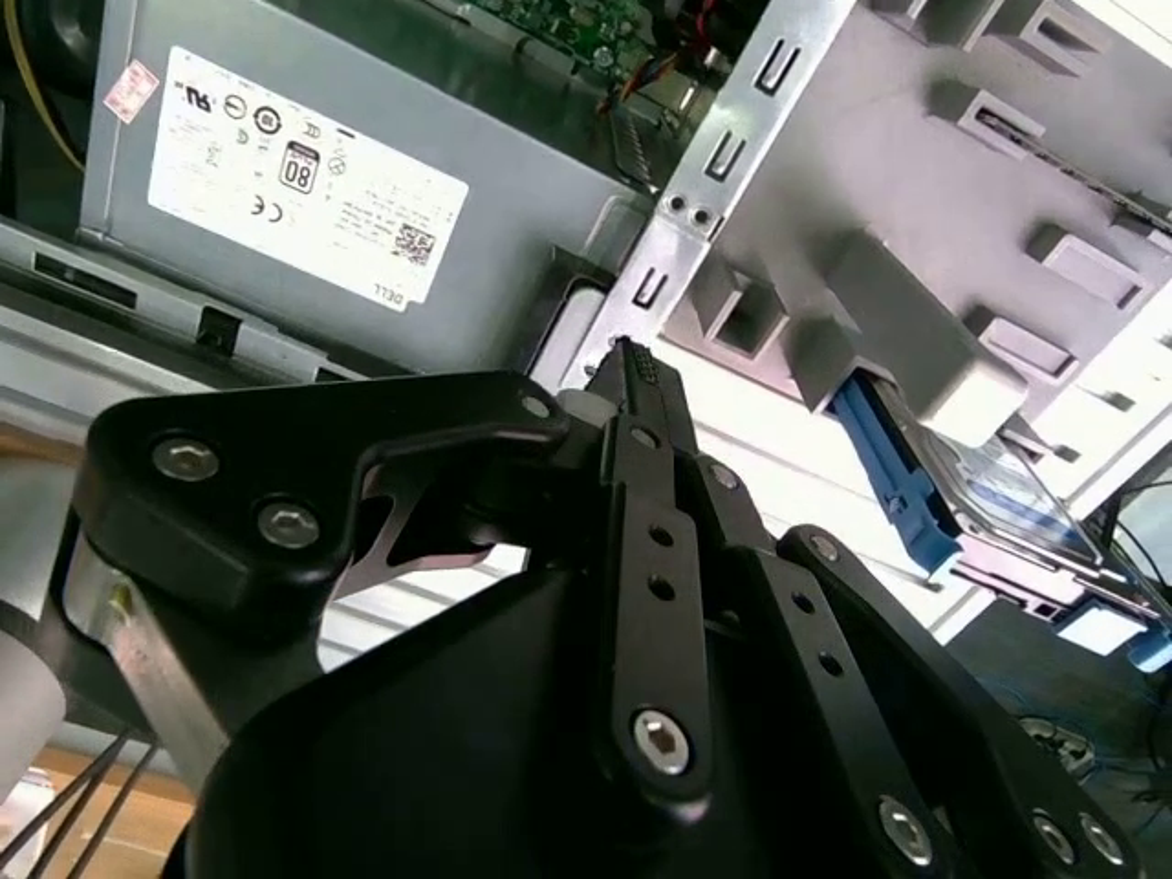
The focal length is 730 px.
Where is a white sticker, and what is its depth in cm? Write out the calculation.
Pixel: (249, 165)
Opposite edges: (159, 124), (444, 249)
Size in pixels = √((444 - 159)² + (249 - 124)²) = 311 px
True size ≈ 7.7 cm
Depth = focal length · true size / size in pixels = 730 · 7.7 / 311 = 18.1 cm
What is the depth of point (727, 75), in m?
0.166
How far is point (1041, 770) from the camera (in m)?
0.084
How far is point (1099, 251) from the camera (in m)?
0.338
